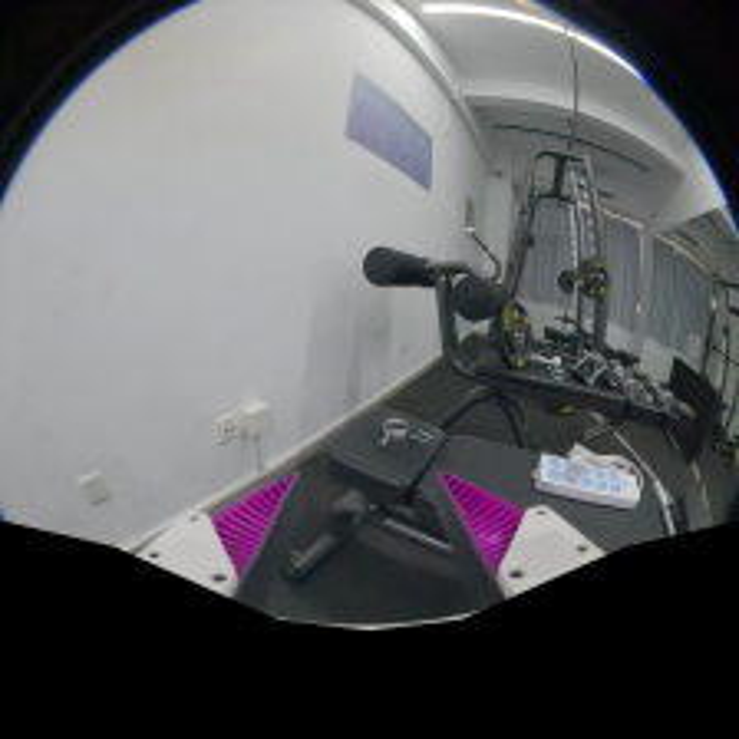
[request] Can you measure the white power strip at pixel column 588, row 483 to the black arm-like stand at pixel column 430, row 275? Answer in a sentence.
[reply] The 3D distance between the white power strip at pixel column 588, row 483 and the black arm-like stand at pixel column 430, row 275 comes to 0.93 m.
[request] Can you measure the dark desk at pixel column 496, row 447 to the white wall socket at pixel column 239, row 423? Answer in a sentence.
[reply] The 3D distance between the dark desk at pixel column 496, row 447 and the white wall socket at pixel column 239, row 423 comes to 0.80 m.
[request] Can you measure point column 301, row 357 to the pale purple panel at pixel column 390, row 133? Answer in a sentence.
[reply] The 3D distance between point column 301, row 357 and the pale purple panel at pixel column 390, row 133 comes to 1.27 m.
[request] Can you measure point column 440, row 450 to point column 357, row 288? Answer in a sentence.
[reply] The 3D distance between point column 440, row 450 and point column 357, row 288 comes to 0.92 m.
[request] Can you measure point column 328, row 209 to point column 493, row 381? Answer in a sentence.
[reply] The 3D distance between point column 328, row 209 and point column 493, row 381 comes to 0.91 m.
